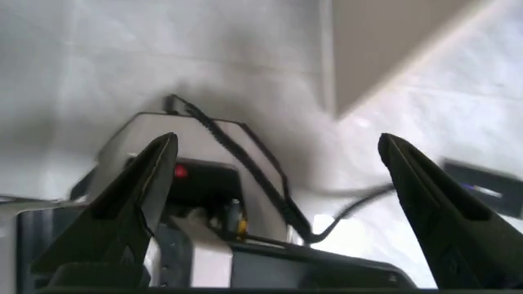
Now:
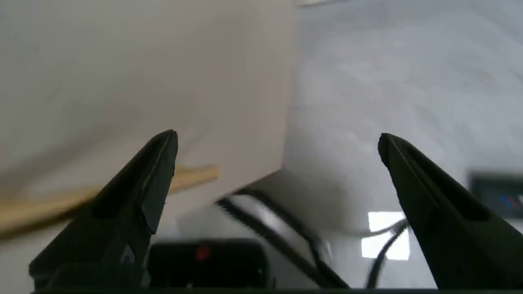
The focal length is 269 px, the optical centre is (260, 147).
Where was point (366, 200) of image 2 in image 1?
[335, 164]
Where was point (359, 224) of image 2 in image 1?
[323, 182]
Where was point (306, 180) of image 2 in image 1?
[285, 137]
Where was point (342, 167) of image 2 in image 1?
[320, 131]
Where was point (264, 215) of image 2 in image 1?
[247, 144]
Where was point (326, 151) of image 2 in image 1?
[309, 114]
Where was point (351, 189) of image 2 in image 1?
[324, 152]
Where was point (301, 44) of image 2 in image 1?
[308, 11]
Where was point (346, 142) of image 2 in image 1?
[328, 109]
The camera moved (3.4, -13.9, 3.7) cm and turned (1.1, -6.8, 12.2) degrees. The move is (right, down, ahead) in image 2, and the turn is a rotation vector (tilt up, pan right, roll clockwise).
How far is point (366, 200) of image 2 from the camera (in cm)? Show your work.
In image 1: (335, 164)
Lens distortion: small
Corrected for the turn = (335, 164) rotated by (-1.1, 6.8, -12.2) degrees = (373, 150)
Disparity in y = 150 − 200 = -50 px
Pixels from centre = 150 − 147 = 3 px
Depth = (focal length × move down − pixels from centre × move ahead) ÷ disparity = (269 × (-13.9) − 3 × 3.7) ÷ (-50) = (-3739.1 − 11.1) ÷ (-50) = -3750.2 ÷ (-50) = 75.0 cm
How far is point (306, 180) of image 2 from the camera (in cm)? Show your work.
In image 1: (285, 137)
Lens distortion: small
Corrected for the turn = (285, 137) rotated by (-1.1, 6.8, -12.2) degrees = (315, 133)
Disparity in y = 133 − 180 = -47 px
Pixels from centre = 133 − 147 = -14 px
Depth = (focal length × move down − pixels from centre × move ahead) ÷ disparity = (269 × (-13.9) − (-14) × 3.7) ÷ (-47) = (-3739.1 − (-51.8)) ÷ (-47) = -3687.3 ÷ (-47) = 78.5 cm
